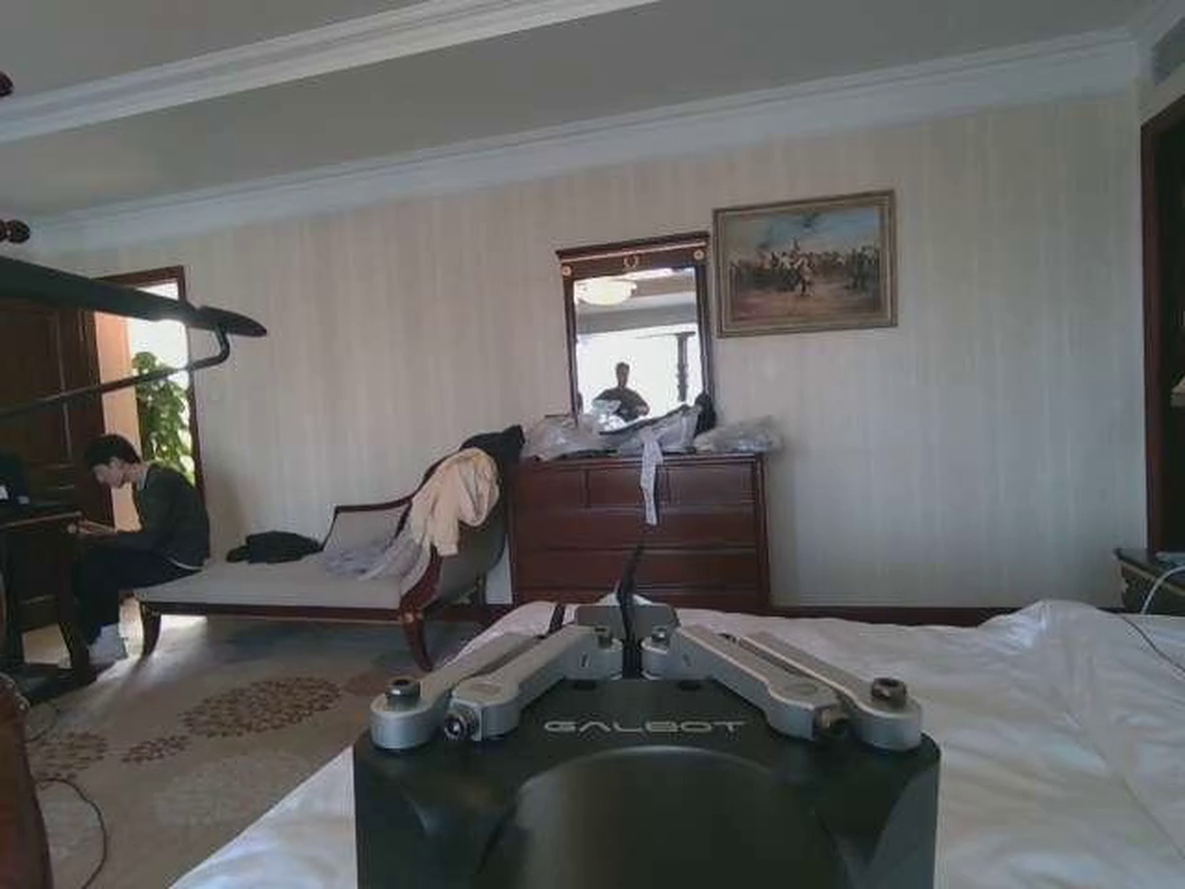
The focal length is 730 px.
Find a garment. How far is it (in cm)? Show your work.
Location: (458, 495)
Edge pixels: (422, 543), (488, 456)
Size in pixels = sqrt((488 - 422)**2 + (543 - 456)**2) = 109 px
Real size ~ 47.1 cm
Distance = focal length * real size / size in pixels = 730 * 47.1 / 109 = 315.4 cm
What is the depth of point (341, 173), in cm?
399.2
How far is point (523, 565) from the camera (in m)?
3.366
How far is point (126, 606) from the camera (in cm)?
385.3
